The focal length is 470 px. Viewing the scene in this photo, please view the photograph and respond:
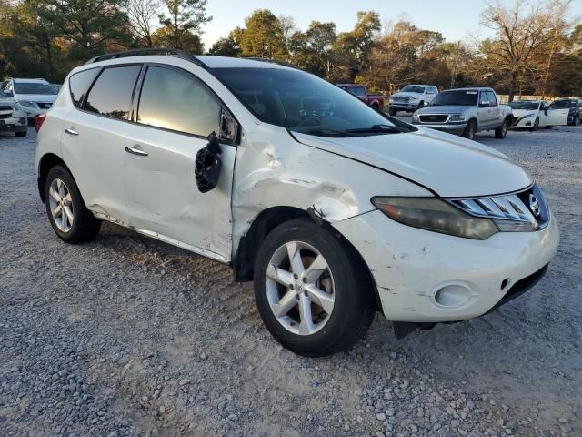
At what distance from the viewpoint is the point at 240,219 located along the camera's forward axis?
2865 mm

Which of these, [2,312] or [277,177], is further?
[2,312]

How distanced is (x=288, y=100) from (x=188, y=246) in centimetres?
123

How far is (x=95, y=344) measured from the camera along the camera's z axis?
282 cm

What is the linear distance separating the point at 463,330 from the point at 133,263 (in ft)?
8.83

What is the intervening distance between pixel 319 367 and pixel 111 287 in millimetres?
1839

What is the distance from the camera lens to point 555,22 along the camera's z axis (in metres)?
42.2

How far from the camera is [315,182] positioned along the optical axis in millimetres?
2488

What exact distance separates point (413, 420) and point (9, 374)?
2.11 m

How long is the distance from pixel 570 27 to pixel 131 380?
50.7m

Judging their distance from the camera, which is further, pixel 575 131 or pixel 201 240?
pixel 575 131

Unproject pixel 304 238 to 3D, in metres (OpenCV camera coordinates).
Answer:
(0.07, 0.10, 2.52)

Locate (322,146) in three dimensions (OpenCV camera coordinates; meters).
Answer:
(0.17, -0.40, 2.60)

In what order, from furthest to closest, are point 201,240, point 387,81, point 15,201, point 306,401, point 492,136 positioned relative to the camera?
1. point 387,81
2. point 492,136
3. point 15,201
4. point 201,240
5. point 306,401

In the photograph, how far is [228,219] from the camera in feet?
9.59

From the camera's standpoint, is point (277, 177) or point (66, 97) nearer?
point (277, 177)

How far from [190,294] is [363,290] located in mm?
1565

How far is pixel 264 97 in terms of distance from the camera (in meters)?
3.20

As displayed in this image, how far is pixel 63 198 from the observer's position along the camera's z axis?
173 inches

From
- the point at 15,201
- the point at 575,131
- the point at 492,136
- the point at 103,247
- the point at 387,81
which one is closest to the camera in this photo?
the point at 103,247

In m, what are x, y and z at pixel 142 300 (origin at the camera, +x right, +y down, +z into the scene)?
(-1.07, 0.59, 3.39)

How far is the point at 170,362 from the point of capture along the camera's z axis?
2.66 m

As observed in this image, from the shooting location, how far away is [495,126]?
15508 mm
